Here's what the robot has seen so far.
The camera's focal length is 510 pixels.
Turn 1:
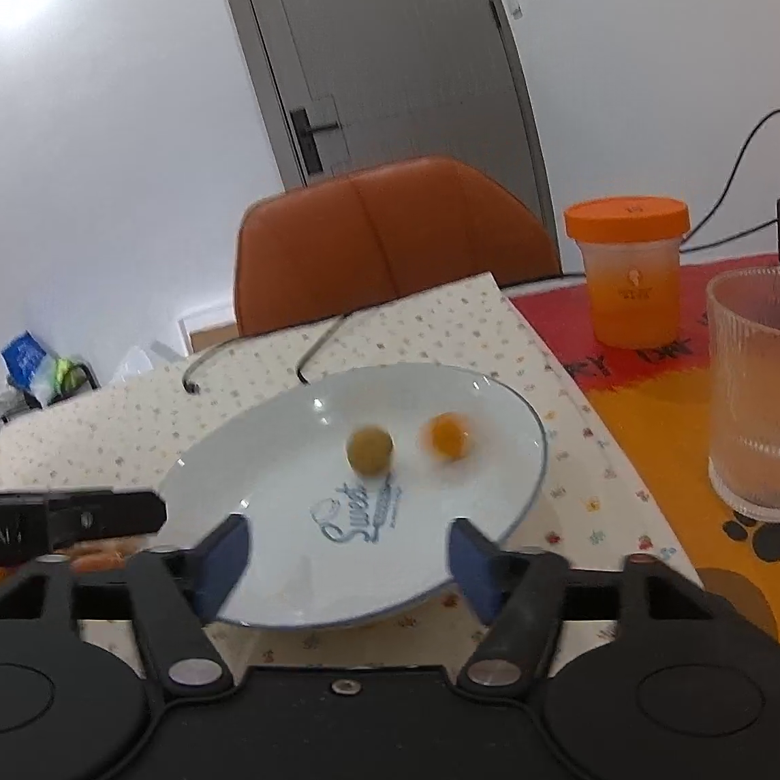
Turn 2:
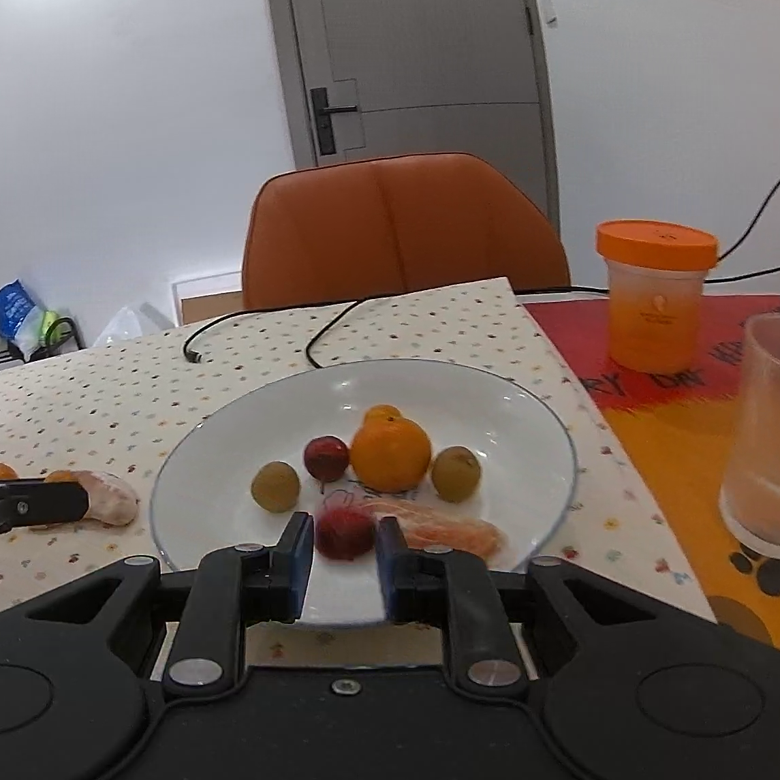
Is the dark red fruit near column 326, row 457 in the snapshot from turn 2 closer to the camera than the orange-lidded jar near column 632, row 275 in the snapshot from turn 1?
yes
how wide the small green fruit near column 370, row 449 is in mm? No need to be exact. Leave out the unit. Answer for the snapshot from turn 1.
26
